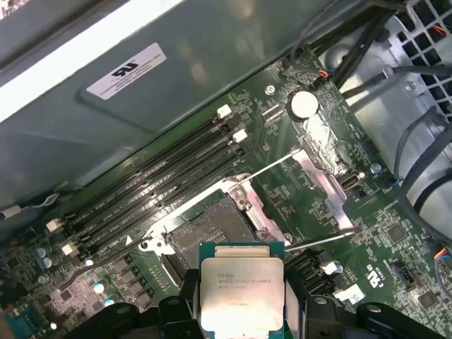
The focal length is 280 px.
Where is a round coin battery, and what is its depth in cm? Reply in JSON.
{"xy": [304, 104], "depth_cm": 20.9}
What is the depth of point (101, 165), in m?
0.201
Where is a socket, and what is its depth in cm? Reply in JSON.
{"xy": [211, 232], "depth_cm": 21.4}
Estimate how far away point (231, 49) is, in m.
0.145
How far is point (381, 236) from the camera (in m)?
0.217
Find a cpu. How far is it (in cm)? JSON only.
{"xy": [241, 287], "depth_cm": 14.4}
